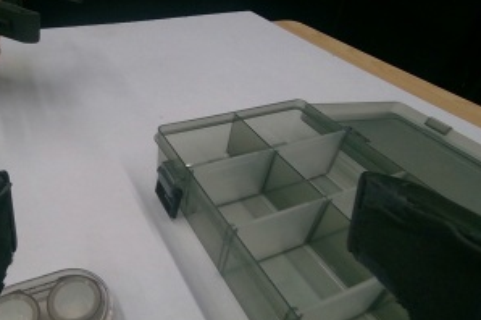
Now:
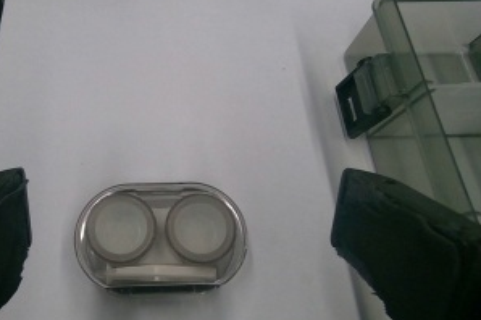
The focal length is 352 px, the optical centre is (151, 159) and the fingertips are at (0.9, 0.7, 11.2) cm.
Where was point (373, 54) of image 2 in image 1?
[161, 162]
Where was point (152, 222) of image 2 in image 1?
[36, 307]
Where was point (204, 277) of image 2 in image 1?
out of view
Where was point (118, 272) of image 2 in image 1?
out of view
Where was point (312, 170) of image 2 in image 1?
[154, 246]
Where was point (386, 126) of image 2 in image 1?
[186, 202]
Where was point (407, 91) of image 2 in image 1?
[183, 176]
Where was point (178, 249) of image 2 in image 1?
out of view
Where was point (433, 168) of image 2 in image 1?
[219, 227]
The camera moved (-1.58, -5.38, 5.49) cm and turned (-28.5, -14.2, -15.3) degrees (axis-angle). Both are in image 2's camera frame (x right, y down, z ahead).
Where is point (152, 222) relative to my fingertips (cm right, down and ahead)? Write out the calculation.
Same point in image 1: (36, 307)
Lens distortion: small
With the camera's turn undone = (36, 307) rotated by (28.5, 14.2, 15.3) degrees = (123, 102)
Parallax in y = 102 - 222 = -120 px
Pixels from centre = 102 - 159 = -57 px
Depth = (focal length * move down - pixels from centre * move ahead) / parallax = (352 * (-5.38) - (-57) * 5.49) / (-120) = (-1893.76 - (-312.93)) / (-120) = -1580.83 / (-120) = 13.2 cm
Right of the camera = (x - centre x) * depth / focal length = (152 - 151) * 13.2 / 352 = 0.0 cm
Down from the camera = (y - centre y) * depth / focal length = (222 - 159) * 13.2 / 352 = 2.4 cm
From the fingertips = (right, down, depth) - fingertips = (0.0, 2.4, 13.2) - (0.9, 0.7, 11.2) = (-0.9, 1.7, 2.0) cm
Between the fingers? no
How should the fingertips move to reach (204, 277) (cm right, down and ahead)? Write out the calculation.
Same point in image 1: out of view, so can't triangulate
Estimated depth ~ 12.6 cm
Right of the camera = (x - centre x) * depth / focal length = (204 - 151) * 12.6 / 352 = 1.9 cm
Down from the camera = (y - centre y) * depth / focal length = (277 - 159) * 12.6 / 352 = 4.2 cm
From the fingertips = (right, down, depth) - fingertips = (1.9, 4.2, 12.6) - (0.9, 0.7, 11.2) = (1.0, 3.5, 1.4) cm
Between the fingers? no
